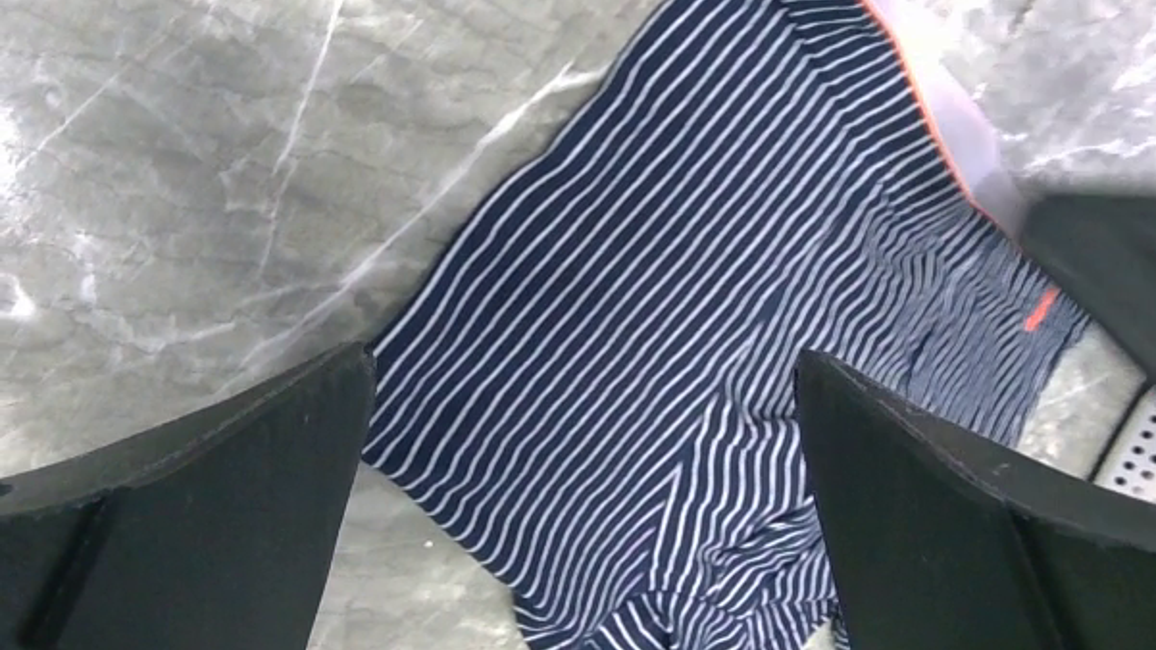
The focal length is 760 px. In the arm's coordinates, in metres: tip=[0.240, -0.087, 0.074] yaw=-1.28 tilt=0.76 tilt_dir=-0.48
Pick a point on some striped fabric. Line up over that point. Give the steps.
Striped fabric: pixel (754, 200)
Where the gripper would land: (457, 266)
Gap right in the picture ≈ 0.102 m
Gap up in the picture ≈ 0.004 m
Picture right, in the arm's axes = (cos(yaw), sin(yaw)) = (cos(-1.28), sin(-1.28)) = (0.287, -0.958)
Picture up, in the arm's axes = (-sin(yaw), cos(yaw)) = (0.958, 0.287)
Move = gap right × picture right + gap up × picture up = 0.102 × (0.287, -0.958) + 0.004 × (0.958, 0.287) = (0.033, -0.097) m
New position = tip + move = (0.240, -0.087) + (0.033, -0.097) = (0.273, -0.184) m
Distance to move = √(0.033² + (-0.097)²) = 0.102 m
Already lined up (within 0.02 m)? 0.102 ≥ 0.02, so no
